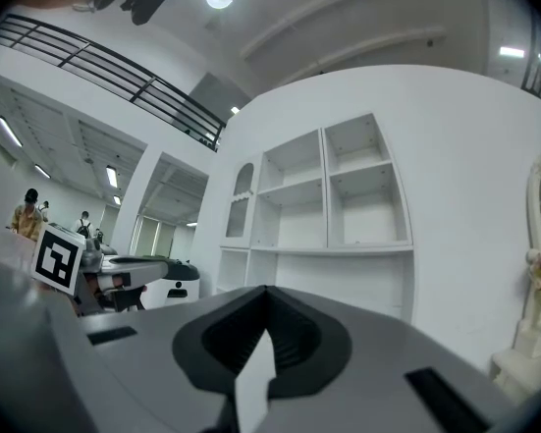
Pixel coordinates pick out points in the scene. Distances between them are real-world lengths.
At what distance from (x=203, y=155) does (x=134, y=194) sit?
1.164m

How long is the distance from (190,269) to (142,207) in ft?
16.661

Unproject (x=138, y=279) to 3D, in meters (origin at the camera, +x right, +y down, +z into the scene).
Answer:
(-0.184, 0.090, 0.158)

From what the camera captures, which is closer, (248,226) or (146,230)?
(248,226)

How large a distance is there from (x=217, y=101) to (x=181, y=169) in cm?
238.9

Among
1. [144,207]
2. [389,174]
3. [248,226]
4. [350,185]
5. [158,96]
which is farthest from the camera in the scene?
[144,207]

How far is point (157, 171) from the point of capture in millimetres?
2263

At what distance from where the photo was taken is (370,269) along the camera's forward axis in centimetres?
59.2

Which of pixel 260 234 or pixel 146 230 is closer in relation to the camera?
pixel 260 234

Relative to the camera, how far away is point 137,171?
4.451 feet

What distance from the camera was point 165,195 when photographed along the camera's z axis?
10.833 ft

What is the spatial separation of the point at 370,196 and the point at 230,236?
82.5 cm

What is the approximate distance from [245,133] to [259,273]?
173.9 cm

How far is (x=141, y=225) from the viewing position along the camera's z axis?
4.728 metres

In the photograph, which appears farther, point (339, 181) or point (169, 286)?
point (169, 286)

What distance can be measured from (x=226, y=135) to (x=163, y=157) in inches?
42.61

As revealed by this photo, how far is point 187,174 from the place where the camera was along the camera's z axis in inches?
91.13

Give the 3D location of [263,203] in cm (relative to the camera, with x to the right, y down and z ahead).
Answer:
(-4.1, -7.7, 88.2)

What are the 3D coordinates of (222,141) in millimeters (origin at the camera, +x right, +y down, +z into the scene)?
(-807, -1251, 2246)

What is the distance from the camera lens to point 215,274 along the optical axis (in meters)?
1.289

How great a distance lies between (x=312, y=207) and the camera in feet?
2.868

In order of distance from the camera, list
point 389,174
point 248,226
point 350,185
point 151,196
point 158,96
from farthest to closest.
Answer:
point 151,196
point 158,96
point 248,226
point 350,185
point 389,174

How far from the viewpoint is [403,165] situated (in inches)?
23.37
